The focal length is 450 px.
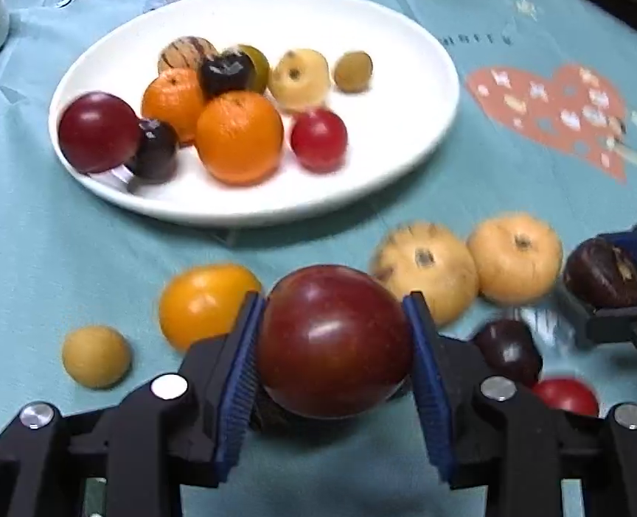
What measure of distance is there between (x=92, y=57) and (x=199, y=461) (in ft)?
0.98

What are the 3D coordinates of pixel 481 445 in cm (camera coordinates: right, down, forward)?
(2.8, 3.4, 7.2)

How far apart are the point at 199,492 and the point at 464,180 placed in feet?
0.67

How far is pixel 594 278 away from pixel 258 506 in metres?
0.15

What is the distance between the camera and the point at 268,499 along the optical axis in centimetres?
14.4

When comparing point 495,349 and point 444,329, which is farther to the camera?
point 444,329

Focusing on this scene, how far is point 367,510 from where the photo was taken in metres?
0.14

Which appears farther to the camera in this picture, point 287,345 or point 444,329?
point 444,329

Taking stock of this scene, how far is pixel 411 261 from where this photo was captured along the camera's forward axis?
0.18 meters

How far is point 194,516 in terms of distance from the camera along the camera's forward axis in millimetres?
137

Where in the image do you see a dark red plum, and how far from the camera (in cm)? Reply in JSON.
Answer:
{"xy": [334, 342], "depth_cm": 9.7}

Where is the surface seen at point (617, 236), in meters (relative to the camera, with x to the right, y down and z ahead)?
(0.138, -0.005, 0.177)

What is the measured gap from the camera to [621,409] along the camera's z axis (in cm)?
6.8

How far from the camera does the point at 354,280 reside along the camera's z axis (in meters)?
0.11

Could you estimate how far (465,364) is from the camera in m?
0.09

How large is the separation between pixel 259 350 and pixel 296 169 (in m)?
0.15

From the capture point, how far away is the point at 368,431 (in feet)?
0.53

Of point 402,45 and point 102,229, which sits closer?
point 102,229
